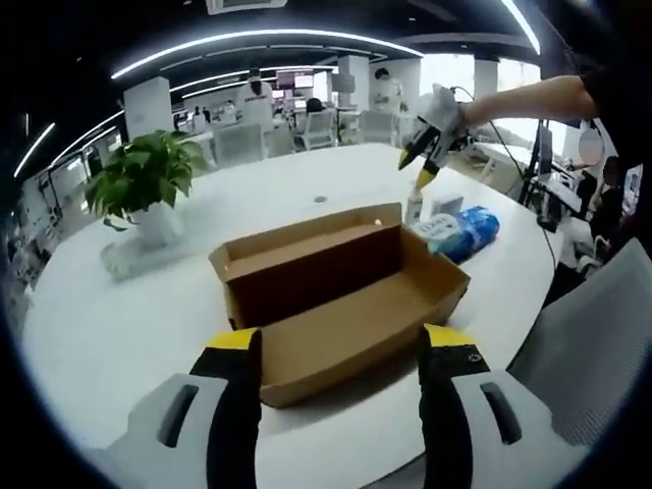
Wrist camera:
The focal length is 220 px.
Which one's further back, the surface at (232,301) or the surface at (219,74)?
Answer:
surface at (219,74)
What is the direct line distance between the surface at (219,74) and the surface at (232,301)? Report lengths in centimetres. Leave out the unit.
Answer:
688
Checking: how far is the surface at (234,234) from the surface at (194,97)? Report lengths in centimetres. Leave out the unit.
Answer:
661
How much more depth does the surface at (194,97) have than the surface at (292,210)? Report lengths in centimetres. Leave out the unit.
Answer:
361
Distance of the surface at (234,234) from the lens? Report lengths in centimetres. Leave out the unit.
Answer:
49
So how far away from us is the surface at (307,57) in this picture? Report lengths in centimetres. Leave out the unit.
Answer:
477
